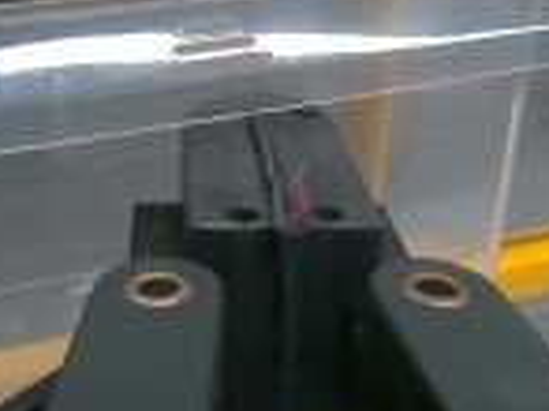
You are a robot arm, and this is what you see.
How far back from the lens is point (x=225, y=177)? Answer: It's roughly 0.095 m from the lens.
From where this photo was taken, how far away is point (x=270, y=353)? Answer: Its depth is about 0.089 m.
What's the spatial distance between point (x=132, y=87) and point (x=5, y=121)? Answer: The distance is about 0.014 m.
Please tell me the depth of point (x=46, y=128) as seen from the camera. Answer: Maybe 0.083 m.
